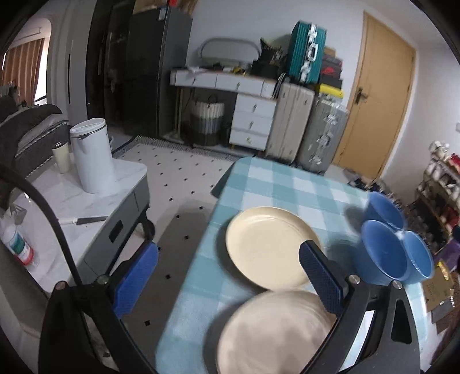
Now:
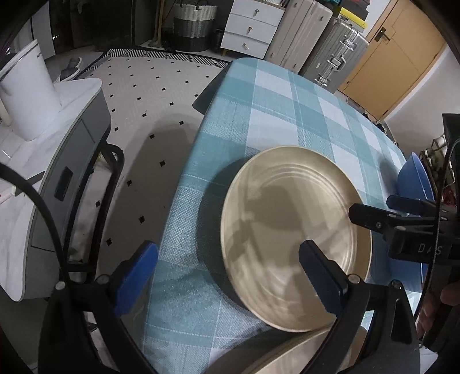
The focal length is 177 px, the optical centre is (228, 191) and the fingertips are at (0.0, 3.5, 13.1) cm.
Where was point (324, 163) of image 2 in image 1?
[285, 214]
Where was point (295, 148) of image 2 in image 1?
[266, 208]
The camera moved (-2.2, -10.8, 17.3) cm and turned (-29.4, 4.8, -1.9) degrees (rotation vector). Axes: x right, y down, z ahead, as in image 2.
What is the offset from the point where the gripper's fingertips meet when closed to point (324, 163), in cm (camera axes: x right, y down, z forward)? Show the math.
Same point in image 1: (285, 214)
Lens distortion: too large to triangulate
Depth ≈ 19.8 cm
Right of the camera ≈ 12.1 cm
Down from the camera ≈ -3.5 cm
Offset = (right, down, depth) − fingertips = (12.1, -3.5, 19.8) − (0.0, 3.5, 13.1) = (12.1, -7.0, 6.7) cm
Would closing now pinch that exact spot? no
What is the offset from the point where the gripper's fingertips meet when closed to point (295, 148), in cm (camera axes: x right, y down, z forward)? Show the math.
Same point in image 1: (266, 208)
Lens distortion: too large to triangulate
Depth ≈ 18.8 cm
Right of the camera ≈ 7.6 cm
Down from the camera ≈ -4.8 cm
Offset = (right, down, depth) − fingertips = (7.6, -4.8, 18.8) − (0.0, 3.5, 13.1) = (7.6, -8.3, 5.7) cm
Would closing now pinch that exact spot? no
